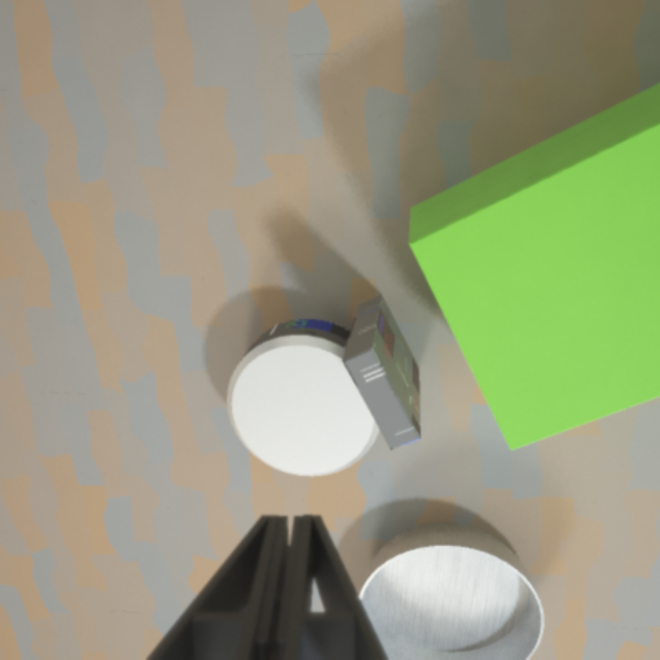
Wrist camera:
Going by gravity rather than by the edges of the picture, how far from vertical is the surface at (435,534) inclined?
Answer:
approx. 10 degrees
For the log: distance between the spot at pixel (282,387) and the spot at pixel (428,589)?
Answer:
approx. 176 mm
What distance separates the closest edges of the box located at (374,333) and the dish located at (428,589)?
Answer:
approx. 96 mm
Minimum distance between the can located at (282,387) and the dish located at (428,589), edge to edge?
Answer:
approx. 65 mm
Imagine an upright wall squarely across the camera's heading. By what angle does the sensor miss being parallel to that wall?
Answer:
approx. 68 degrees
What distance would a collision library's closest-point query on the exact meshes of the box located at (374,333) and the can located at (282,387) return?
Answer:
approx. 4 mm
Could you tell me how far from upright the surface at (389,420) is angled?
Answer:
approx. 90 degrees
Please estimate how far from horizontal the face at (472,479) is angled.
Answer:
approx. 0 degrees
